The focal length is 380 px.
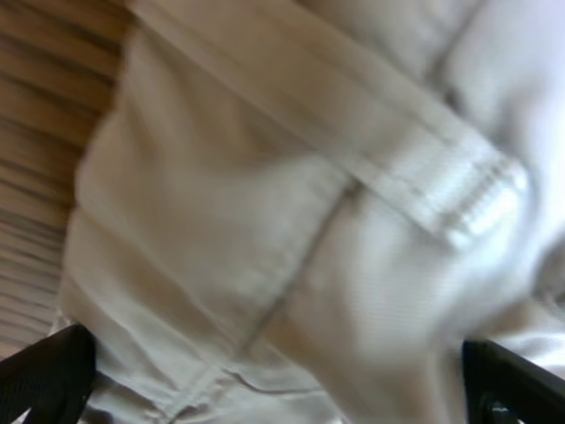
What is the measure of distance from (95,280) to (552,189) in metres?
0.100

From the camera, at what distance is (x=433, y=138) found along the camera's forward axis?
74 mm

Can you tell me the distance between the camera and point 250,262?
0.267ft

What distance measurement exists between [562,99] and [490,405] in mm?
65

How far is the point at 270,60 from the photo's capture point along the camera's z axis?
0.069 metres

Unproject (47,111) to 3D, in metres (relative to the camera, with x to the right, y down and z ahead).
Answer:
(-0.045, -0.019, 0.072)

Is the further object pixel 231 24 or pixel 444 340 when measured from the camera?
pixel 444 340

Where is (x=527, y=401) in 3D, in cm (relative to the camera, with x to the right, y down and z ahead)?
(4.5, 3.5, 7.1)

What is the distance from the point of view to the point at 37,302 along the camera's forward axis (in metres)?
0.092

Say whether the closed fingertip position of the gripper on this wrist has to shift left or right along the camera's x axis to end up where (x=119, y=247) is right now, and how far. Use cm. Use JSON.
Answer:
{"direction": "left", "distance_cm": 3.3}

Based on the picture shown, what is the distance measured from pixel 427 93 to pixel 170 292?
0.219ft

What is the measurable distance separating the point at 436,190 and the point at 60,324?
9.3cm

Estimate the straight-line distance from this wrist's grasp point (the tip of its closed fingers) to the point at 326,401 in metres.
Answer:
0.020

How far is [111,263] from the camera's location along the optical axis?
0.083 m

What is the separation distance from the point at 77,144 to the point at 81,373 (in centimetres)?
5.5

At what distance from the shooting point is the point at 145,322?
3.37 inches

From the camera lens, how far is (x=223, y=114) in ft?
0.237

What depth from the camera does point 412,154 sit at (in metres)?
0.074

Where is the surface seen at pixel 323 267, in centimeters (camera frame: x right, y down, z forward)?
(0.9, 1.2, 8.2)

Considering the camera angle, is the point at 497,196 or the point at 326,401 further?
the point at 326,401

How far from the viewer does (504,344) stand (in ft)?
0.302

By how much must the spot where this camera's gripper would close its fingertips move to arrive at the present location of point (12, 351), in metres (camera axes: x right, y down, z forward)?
(-0.069, 0.003, 0.003)

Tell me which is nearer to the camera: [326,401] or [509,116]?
[509,116]
